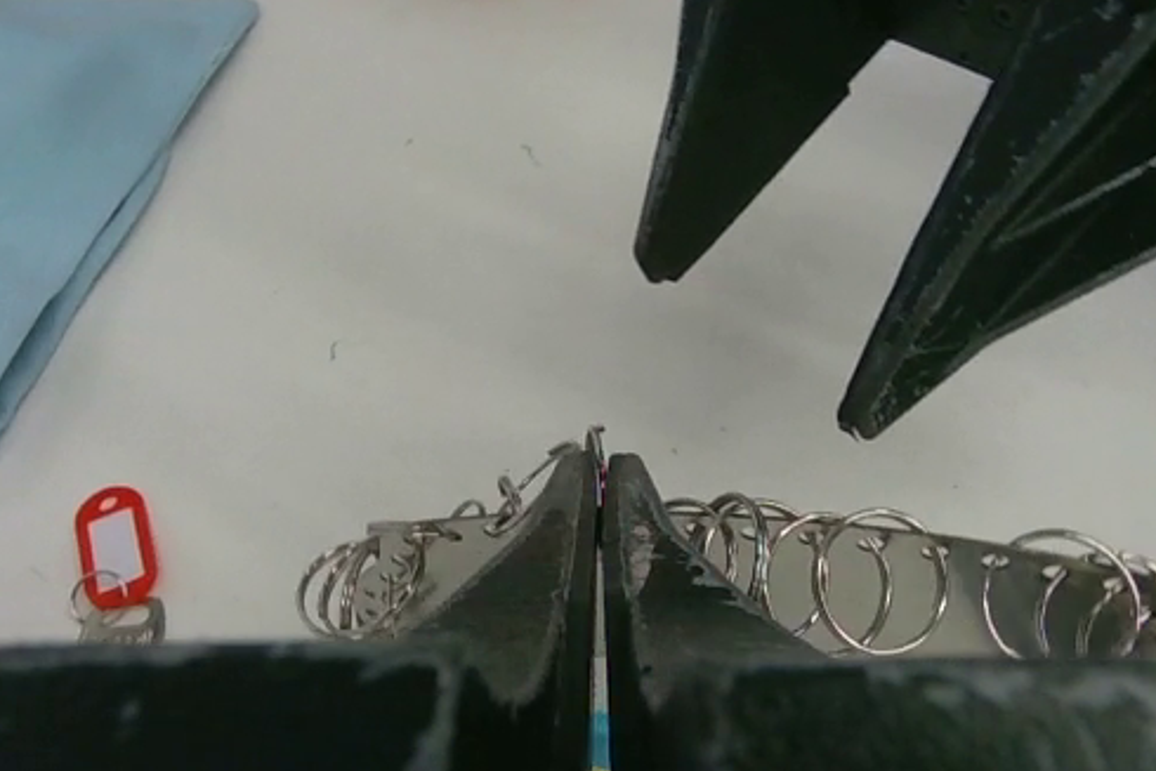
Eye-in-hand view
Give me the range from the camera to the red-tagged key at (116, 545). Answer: 11.8 in
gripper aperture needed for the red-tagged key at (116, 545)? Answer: 0.9 in
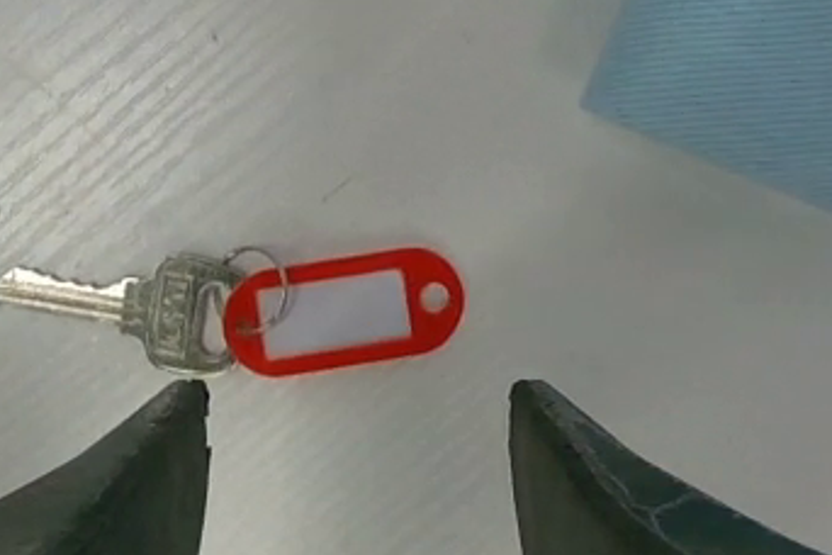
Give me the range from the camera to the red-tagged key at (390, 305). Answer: 7.7 in
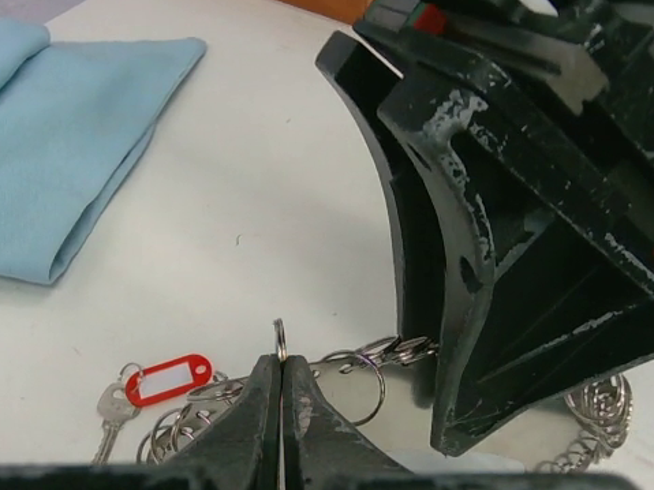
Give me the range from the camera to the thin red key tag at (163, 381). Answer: 11.6 in
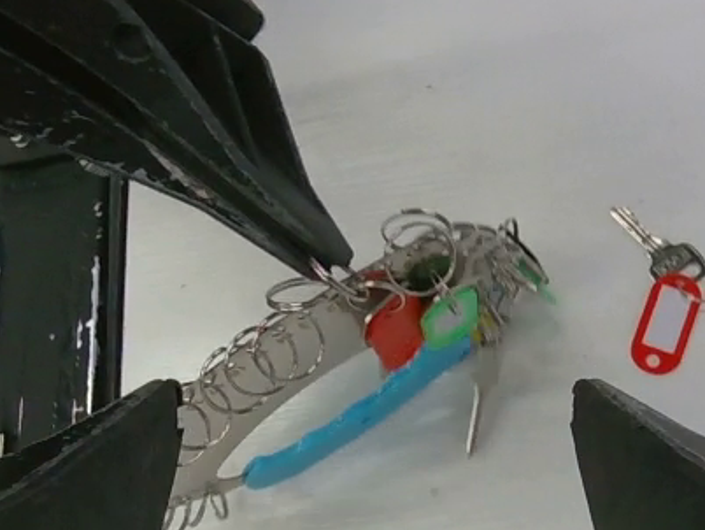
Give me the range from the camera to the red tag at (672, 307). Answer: 12.1 in
